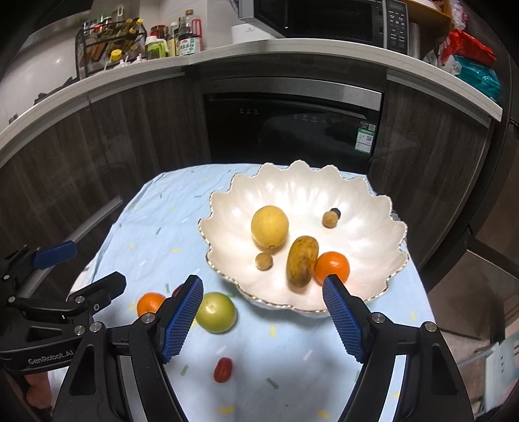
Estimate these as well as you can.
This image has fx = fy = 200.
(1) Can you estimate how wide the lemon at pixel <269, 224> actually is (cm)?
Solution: 5.1 cm
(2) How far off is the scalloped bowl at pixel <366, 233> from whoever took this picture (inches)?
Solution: 11.2 in
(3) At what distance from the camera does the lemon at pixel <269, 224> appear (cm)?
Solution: 26.0 cm
